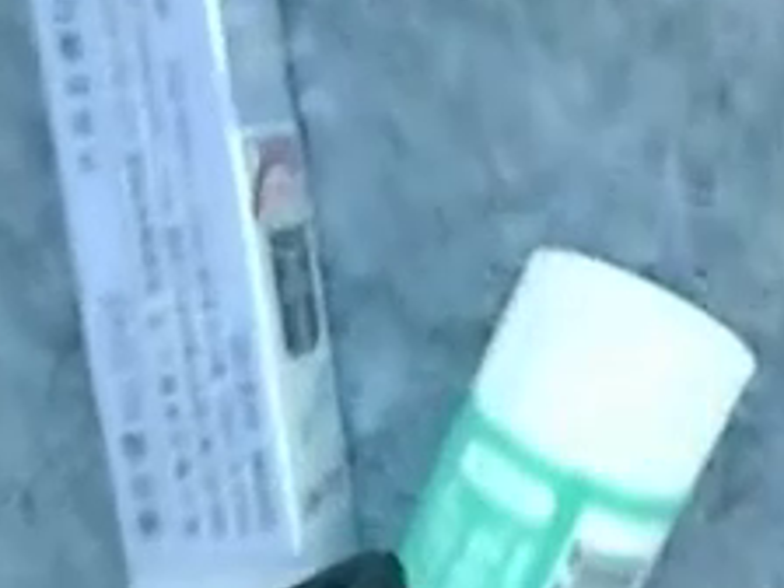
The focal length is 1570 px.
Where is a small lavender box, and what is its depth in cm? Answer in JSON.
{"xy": [187, 288], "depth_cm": 12.7}
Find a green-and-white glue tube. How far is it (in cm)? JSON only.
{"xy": [551, 519], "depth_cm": 12.3}
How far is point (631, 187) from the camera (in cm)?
13.6
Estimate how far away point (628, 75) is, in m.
0.135
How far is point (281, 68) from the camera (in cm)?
13.7
